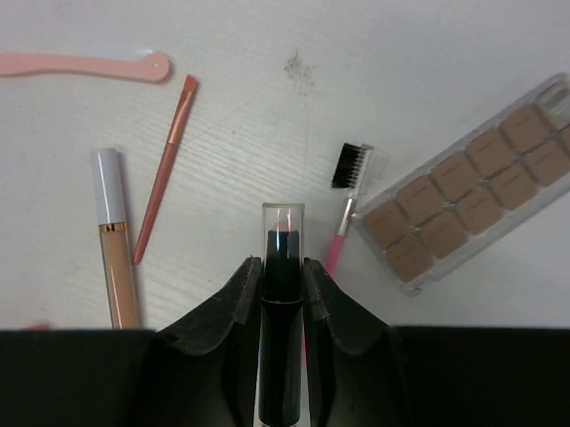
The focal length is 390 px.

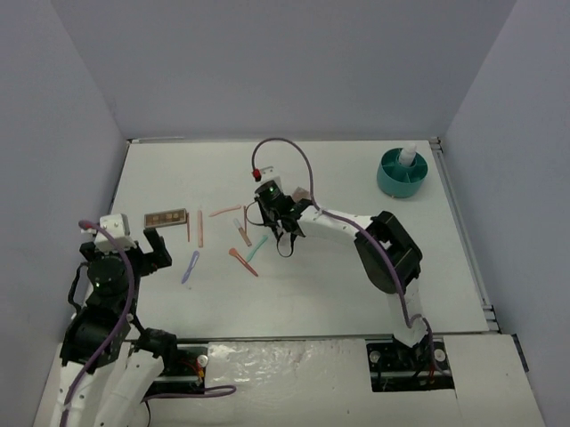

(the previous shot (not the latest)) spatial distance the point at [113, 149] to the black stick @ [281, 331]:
13.1 cm.
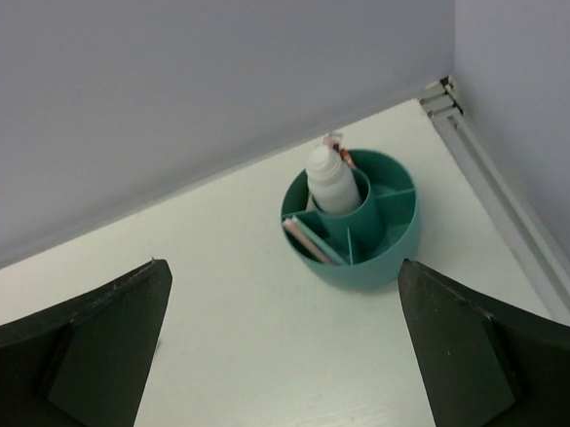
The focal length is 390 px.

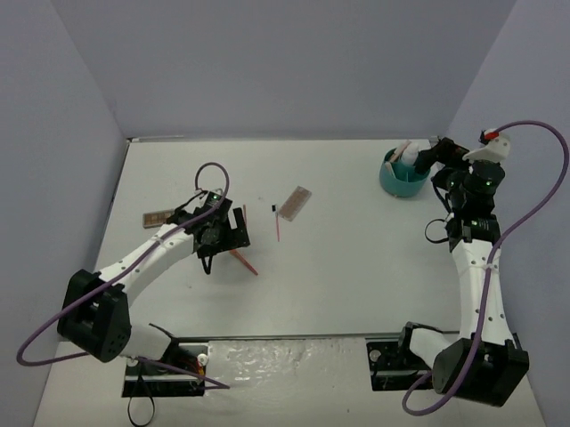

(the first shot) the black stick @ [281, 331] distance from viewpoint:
14.1 cm.
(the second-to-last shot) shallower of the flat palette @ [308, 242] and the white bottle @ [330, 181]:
The white bottle.
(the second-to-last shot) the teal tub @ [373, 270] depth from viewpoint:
38.2 cm.
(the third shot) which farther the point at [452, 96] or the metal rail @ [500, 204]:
The point at [452, 96].
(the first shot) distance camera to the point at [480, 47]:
20.0 cm.
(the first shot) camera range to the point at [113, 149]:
20.0 cm.
